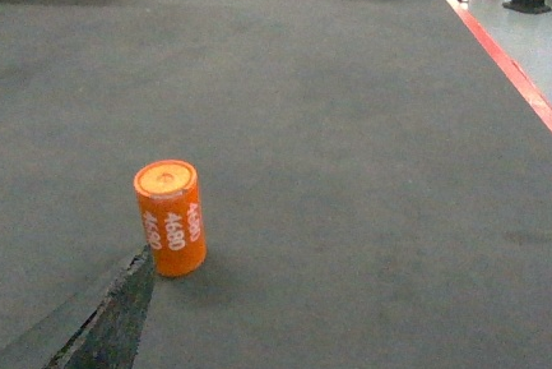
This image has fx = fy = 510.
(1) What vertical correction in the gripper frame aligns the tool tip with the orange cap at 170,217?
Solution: down by 6in
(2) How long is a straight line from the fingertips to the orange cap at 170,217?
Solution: 12in
